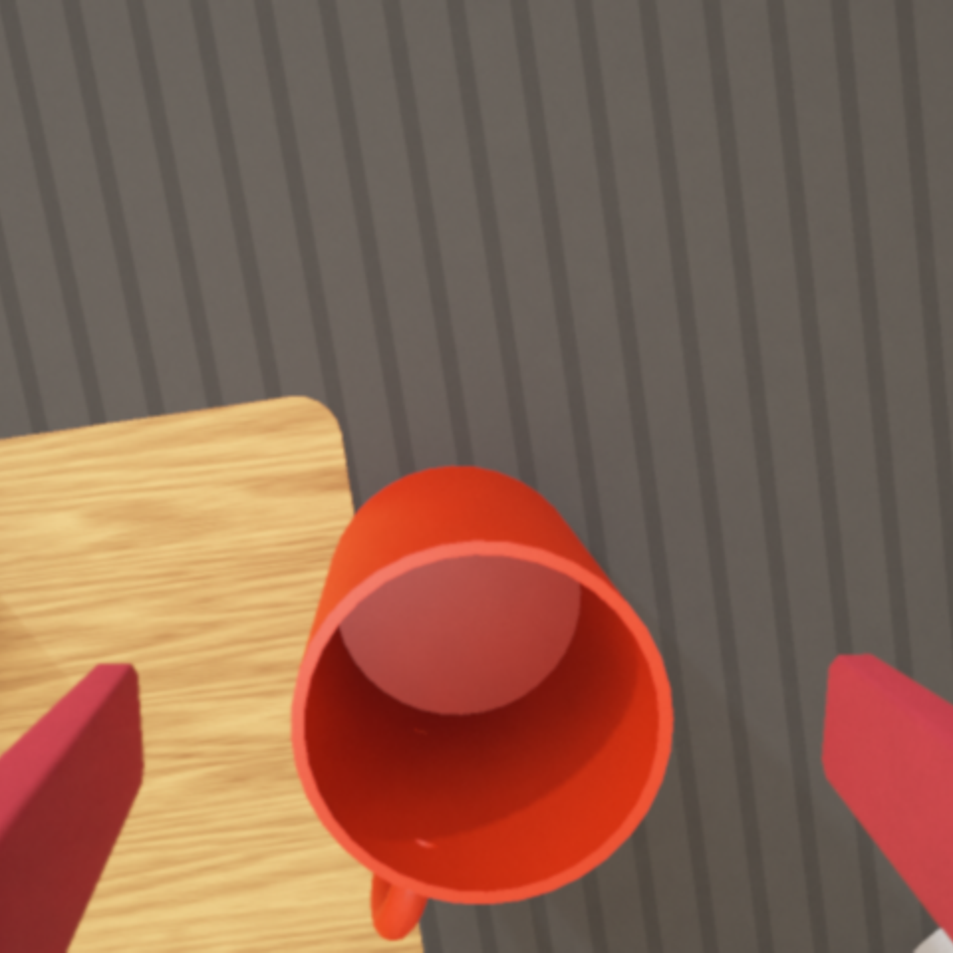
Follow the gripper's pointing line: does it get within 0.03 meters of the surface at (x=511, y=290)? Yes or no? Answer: No.
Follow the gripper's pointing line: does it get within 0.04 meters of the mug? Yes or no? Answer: No.
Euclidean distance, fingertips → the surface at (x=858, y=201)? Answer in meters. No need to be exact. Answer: 0.27
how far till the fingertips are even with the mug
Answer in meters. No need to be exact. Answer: 0.21
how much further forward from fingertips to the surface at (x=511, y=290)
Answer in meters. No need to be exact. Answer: 0.22
